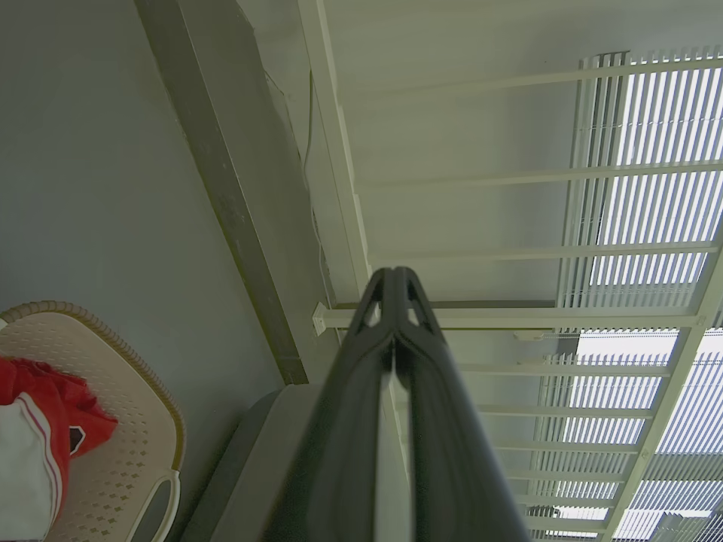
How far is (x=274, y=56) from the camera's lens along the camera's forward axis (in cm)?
81.2

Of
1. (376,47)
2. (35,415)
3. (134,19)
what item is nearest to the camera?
(35,415)

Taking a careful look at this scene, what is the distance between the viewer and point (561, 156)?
2.580 ft

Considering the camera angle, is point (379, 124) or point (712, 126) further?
point (379, 124)

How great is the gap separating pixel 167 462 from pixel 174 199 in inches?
16.04

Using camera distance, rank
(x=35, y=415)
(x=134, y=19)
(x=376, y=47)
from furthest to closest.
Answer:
1. (x=376, y=47)
2. (x=134, y=19)
3. (x=35, y=415)

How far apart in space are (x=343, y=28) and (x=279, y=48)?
0.515 feet

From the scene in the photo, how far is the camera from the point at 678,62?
61.6cm

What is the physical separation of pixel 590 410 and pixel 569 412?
0.185 ft

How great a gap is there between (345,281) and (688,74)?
0.96 metres

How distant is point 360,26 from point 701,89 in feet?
2.21

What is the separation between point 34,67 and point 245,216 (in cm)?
37.8

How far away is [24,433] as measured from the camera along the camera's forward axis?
34.5cm

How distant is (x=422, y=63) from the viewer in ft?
2.46

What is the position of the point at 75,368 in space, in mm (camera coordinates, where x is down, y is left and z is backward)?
(105, 308, -402)

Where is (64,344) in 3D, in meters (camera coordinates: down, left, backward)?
(0.073, 0.294, -0.368)

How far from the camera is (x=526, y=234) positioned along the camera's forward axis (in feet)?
2.86

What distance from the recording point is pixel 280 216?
86.0cm

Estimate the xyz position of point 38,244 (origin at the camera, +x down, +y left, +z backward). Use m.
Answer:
(-0.031, 0.369, -0.421)

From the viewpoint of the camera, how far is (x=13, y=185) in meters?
0.40

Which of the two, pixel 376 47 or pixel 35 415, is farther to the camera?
pixel 376 47

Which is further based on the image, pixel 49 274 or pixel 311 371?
pixel 311 371

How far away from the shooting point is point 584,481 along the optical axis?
119.8 centimetres
